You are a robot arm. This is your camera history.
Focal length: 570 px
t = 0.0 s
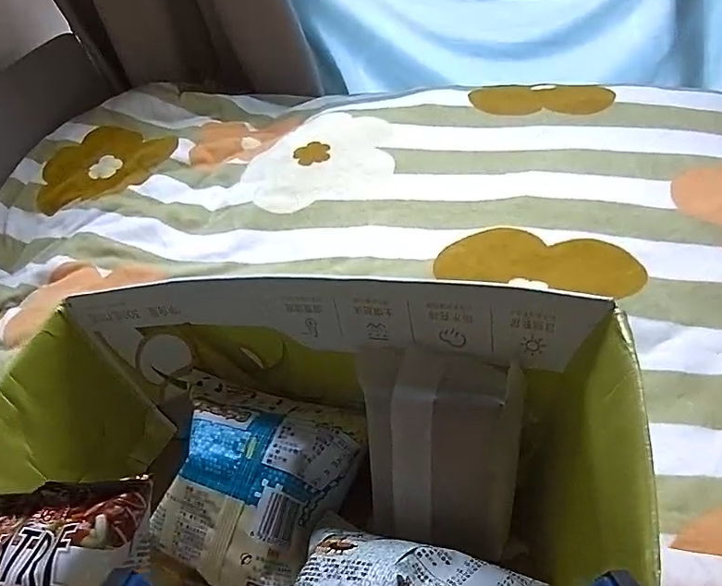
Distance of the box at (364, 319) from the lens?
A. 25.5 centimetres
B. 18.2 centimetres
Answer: A.
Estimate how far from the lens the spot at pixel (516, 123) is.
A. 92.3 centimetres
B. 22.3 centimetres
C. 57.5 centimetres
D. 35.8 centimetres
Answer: A.
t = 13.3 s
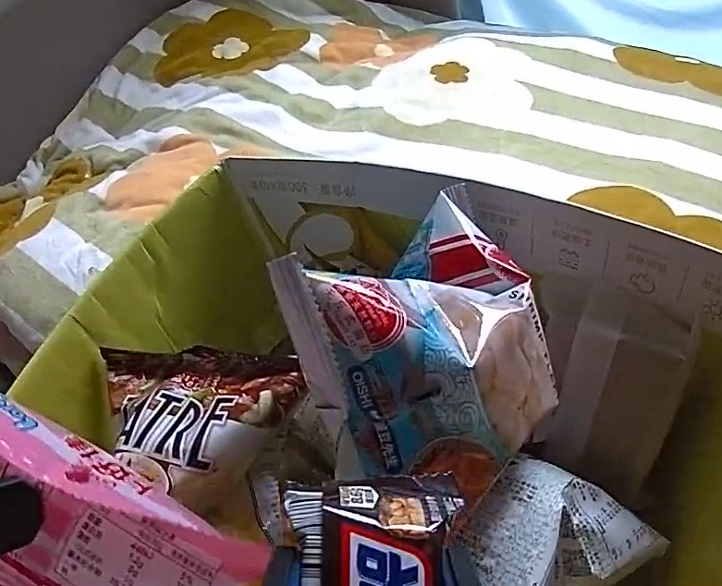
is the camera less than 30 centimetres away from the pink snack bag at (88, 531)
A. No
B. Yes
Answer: B.
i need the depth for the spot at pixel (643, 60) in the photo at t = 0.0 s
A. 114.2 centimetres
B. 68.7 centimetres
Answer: A.
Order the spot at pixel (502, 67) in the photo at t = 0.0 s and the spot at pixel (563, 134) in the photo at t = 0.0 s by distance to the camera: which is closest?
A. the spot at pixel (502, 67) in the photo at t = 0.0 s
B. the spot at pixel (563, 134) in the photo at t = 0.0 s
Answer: B.
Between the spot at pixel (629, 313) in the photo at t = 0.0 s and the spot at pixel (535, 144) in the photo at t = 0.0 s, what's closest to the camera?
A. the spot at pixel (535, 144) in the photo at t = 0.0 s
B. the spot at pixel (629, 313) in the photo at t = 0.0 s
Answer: B.
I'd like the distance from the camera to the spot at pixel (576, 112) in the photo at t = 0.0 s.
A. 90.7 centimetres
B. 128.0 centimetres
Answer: A.
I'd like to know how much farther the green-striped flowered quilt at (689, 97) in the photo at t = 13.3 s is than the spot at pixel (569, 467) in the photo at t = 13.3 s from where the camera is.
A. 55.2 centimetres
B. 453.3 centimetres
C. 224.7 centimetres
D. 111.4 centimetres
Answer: A.
